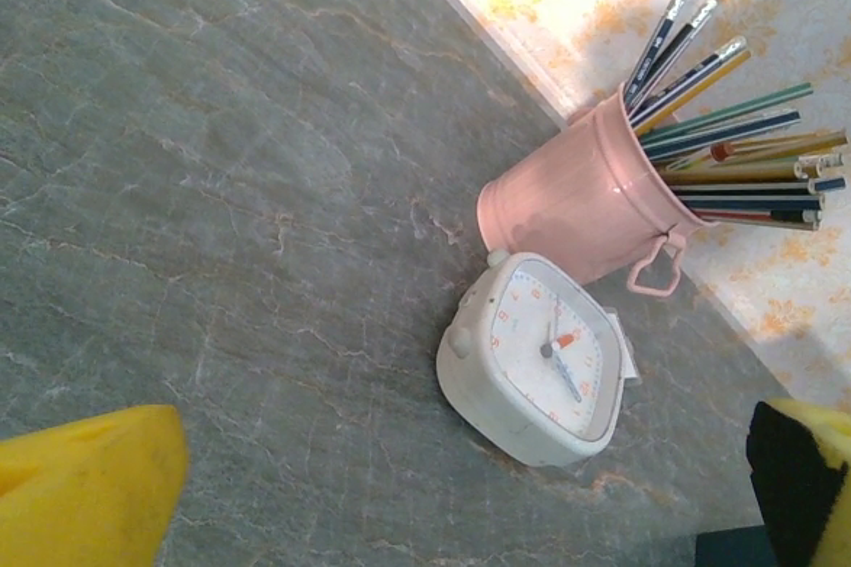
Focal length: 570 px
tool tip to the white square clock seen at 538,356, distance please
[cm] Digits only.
19.6
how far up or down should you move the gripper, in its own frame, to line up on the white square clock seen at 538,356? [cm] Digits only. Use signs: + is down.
11.2
